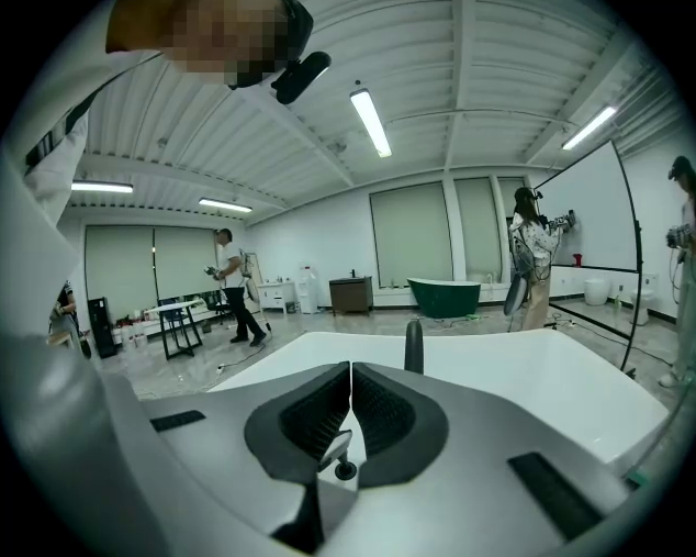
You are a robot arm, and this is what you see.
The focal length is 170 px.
does the green tub near column 444, row 298 sit further than 2 metres away from the lens
True or false? True.
The spot at pixel column 216, row 341 — depth? (Unit: m) 3.22 metres.
Find the depth of the spot at pixel column 433, row 234. (Unit: m) 4.37 metres.
How much distance separates the camera from the spot at pixel column 461, row 213? (Unit: m) 4.04 metres.
